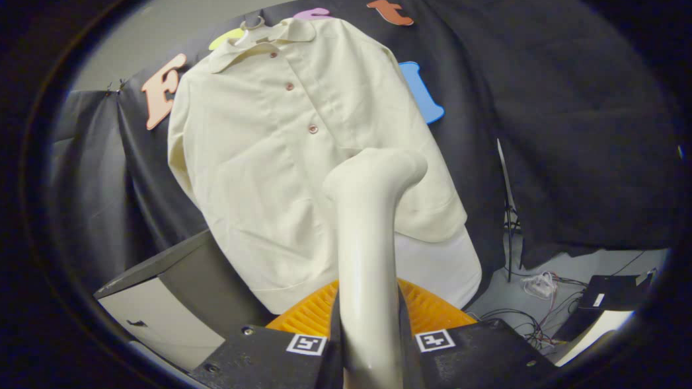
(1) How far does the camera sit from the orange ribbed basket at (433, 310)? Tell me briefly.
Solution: I'd say 0.091 m.
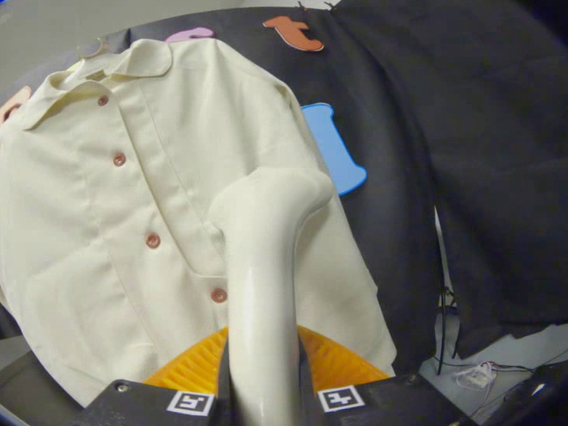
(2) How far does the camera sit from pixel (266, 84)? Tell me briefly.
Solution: I'd say 0.270 m.
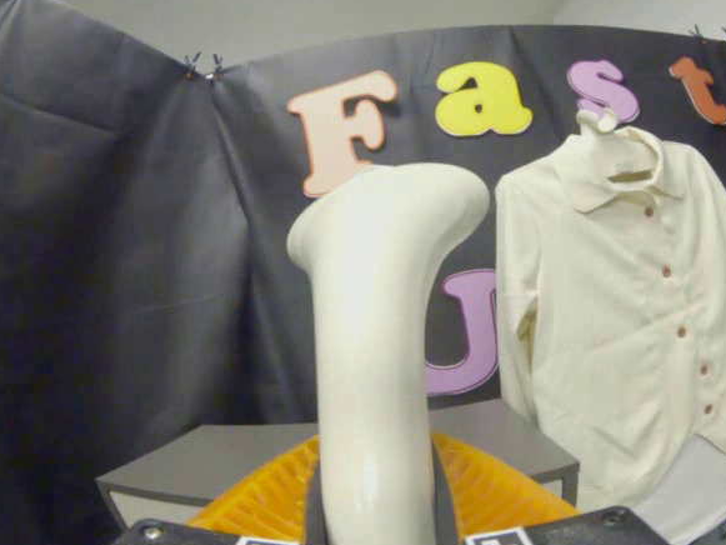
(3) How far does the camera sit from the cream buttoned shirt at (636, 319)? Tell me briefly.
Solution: I'd say 0.440 m.
